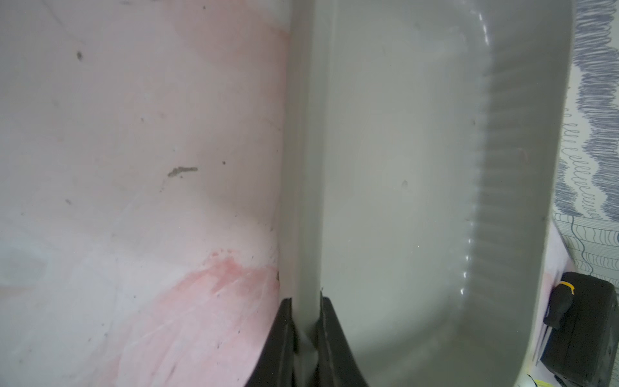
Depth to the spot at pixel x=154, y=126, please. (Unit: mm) 104 mm.
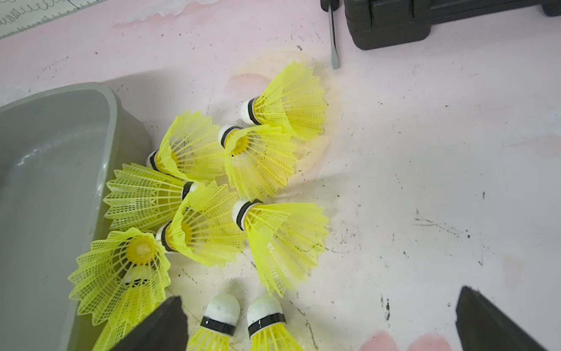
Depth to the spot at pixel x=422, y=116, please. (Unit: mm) 223 mm.
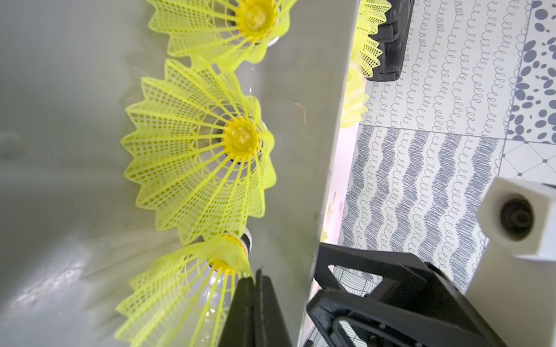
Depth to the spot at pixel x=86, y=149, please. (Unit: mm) 78 mm.
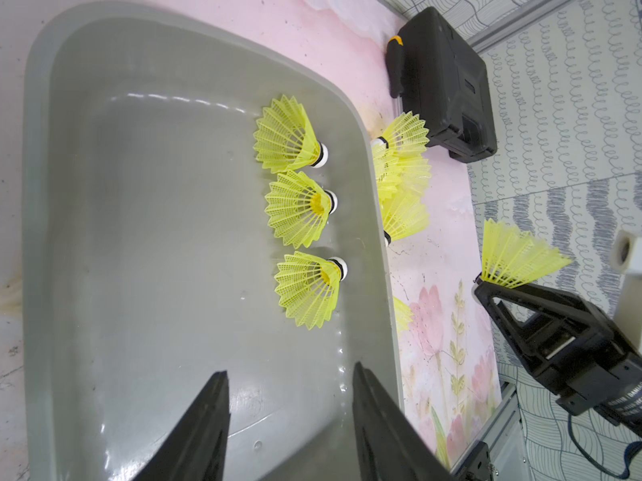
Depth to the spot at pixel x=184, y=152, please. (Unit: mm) 205 mm.
